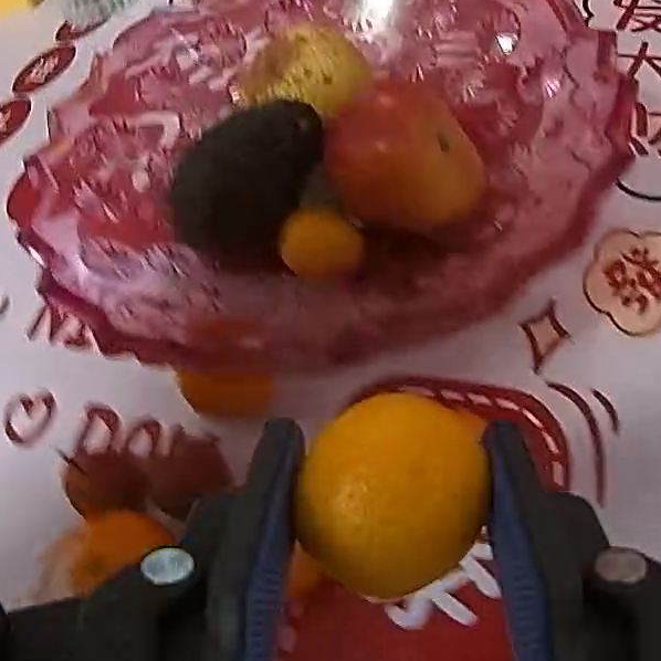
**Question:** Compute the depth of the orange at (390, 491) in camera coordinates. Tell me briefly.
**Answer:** The orange at (390, 491) has a depth from the camera of 0.099 m.

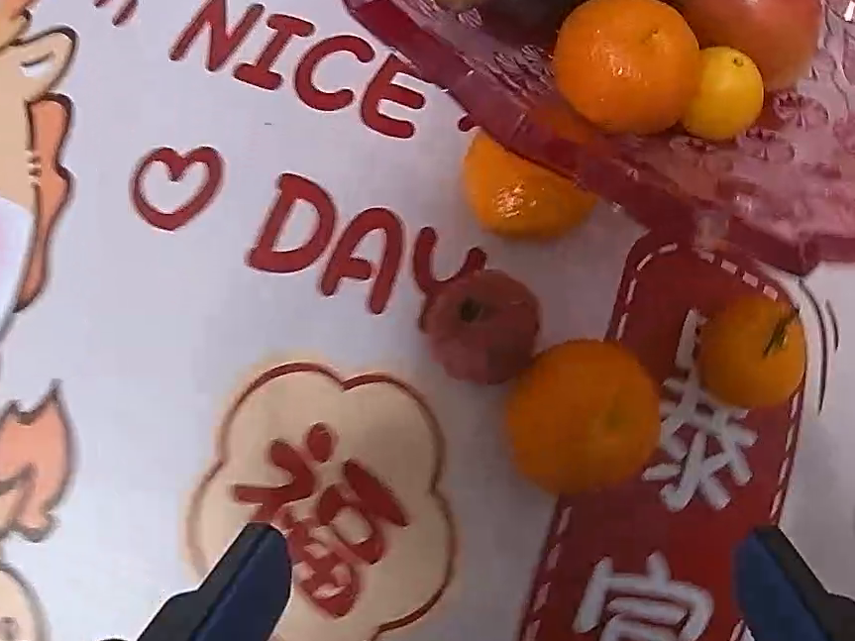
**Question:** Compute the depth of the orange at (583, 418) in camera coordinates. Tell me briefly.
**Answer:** The orange at (583, 418) has a depth from the camera of 0.161 m.

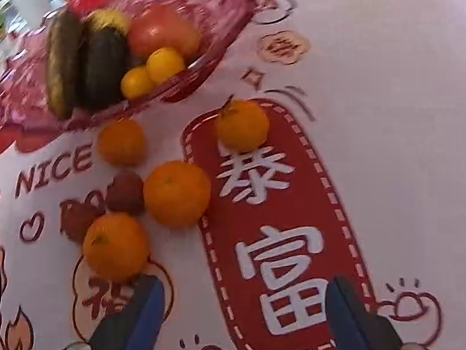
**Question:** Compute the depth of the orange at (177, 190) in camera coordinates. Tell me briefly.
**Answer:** The orange at (177, 190) has a depth from the camera of 0.220 m.

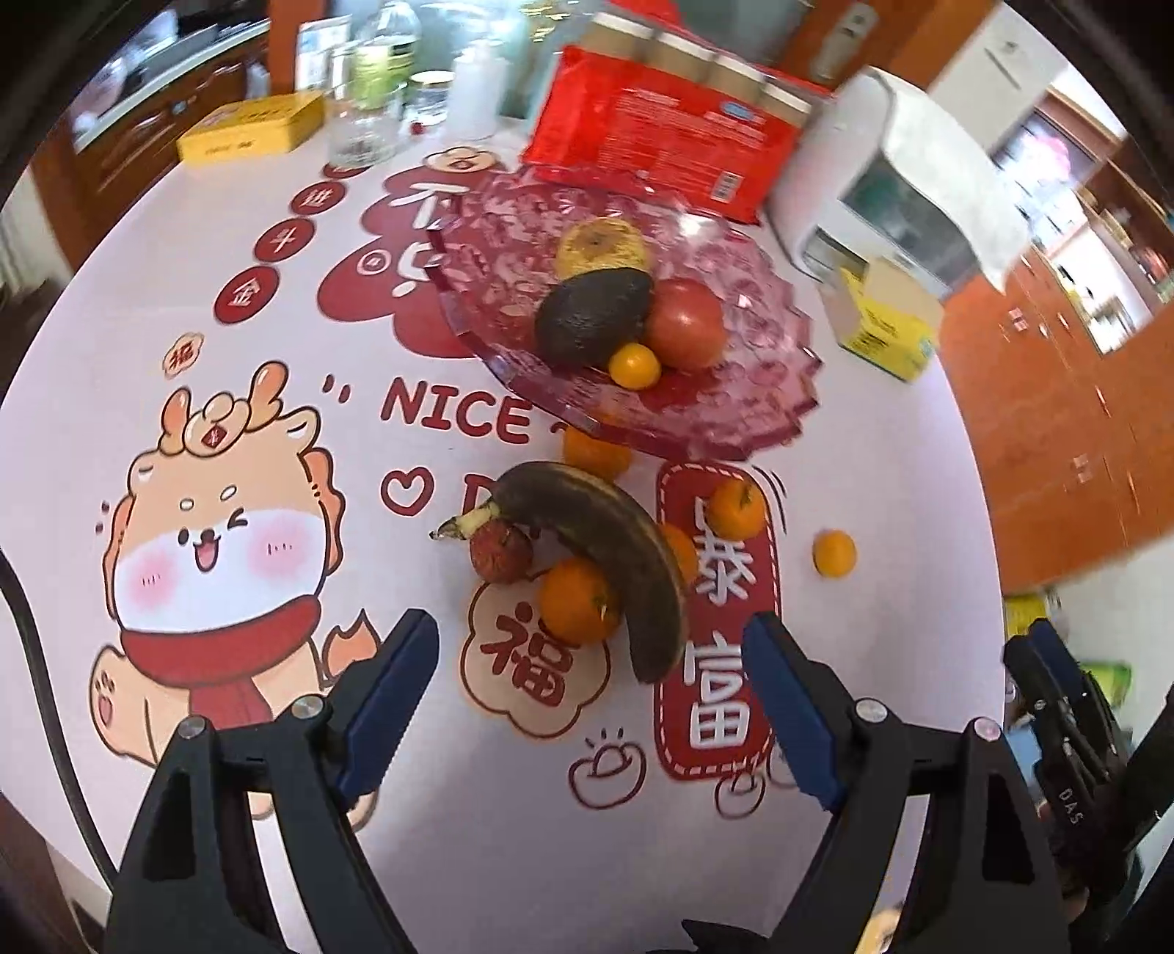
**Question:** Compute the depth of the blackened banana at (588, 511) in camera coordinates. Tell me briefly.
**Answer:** The blackened banana at (588, 511) has a depth from the camera of 0.203 m.

